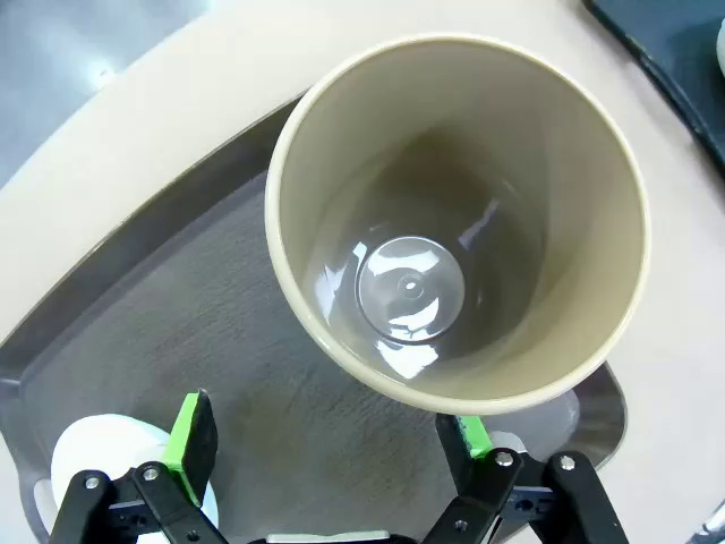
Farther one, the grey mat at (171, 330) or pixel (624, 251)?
The grey mat at (171, 330) is farther.

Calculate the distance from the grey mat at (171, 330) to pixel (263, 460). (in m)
It comes to 0.100 m.

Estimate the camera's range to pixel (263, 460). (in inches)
9.1 in or so.

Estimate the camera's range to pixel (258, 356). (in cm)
Looks like 23.8 cm.

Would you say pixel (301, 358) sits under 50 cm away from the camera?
yes

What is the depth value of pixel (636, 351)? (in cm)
Close to 22.8 cm.

